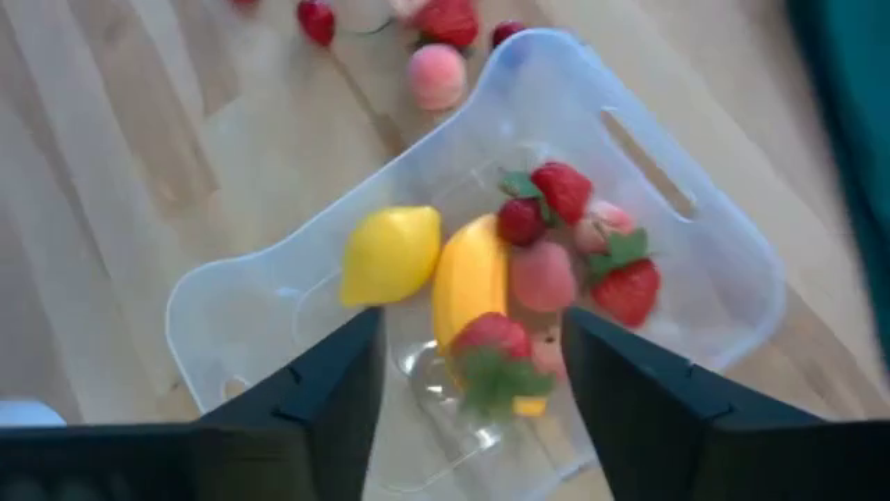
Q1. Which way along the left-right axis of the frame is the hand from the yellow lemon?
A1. Right

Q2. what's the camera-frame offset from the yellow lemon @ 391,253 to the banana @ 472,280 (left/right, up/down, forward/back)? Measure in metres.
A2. Right by 0.037 m / down by 0.012 m / back by 0.004 m

